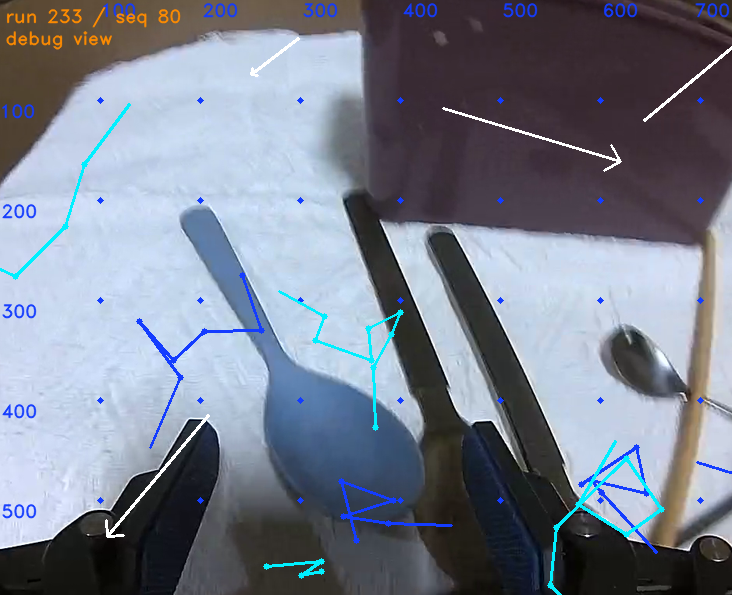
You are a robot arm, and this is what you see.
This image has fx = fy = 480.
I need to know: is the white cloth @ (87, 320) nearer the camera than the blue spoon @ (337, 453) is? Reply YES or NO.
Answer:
NO.
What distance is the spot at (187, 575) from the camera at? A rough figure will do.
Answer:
11 centimeters.
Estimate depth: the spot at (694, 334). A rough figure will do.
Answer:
17 centimeters.
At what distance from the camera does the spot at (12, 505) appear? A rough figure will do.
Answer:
11 centimeters.
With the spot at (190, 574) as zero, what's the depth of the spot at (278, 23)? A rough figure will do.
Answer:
20 centimeters.
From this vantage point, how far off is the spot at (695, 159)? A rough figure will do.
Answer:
16 centimeters.
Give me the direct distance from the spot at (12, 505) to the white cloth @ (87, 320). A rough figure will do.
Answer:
8 centimeters.
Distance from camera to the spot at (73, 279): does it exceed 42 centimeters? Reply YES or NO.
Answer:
NO.
